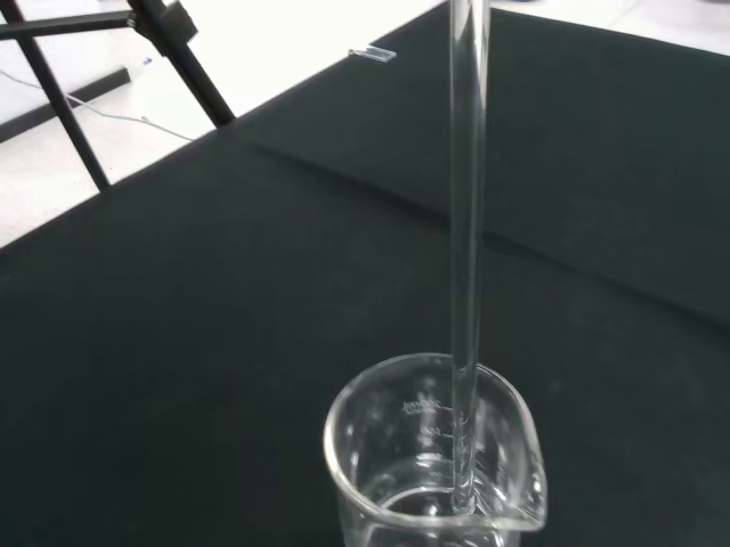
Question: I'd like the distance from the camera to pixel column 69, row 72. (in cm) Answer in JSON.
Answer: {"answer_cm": 212.4}

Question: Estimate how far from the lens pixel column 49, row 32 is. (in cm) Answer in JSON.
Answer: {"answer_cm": 58.2}

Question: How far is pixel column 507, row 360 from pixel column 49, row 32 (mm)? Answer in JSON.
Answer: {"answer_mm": 469}

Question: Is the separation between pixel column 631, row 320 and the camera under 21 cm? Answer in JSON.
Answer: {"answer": false}

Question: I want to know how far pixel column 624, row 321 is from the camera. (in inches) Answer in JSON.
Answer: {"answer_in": 15.1}

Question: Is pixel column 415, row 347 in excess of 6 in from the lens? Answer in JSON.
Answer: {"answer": true}

